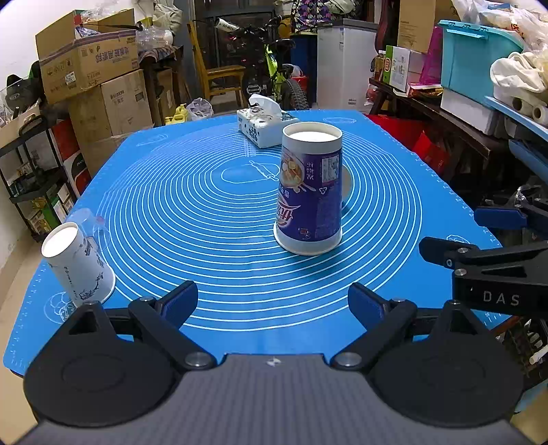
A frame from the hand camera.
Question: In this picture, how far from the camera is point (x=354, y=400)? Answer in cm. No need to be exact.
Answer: I'd estimate 4cm.

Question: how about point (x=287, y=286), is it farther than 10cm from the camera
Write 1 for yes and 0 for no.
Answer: 1

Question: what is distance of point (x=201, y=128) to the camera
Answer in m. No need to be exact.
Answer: I'd estimate 0.59m.

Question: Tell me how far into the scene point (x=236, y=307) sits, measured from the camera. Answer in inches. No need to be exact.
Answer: Depth: 9in.

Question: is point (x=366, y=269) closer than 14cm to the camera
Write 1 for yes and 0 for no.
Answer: 0

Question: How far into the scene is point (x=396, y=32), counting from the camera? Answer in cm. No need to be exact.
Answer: Estimated at 93cm.

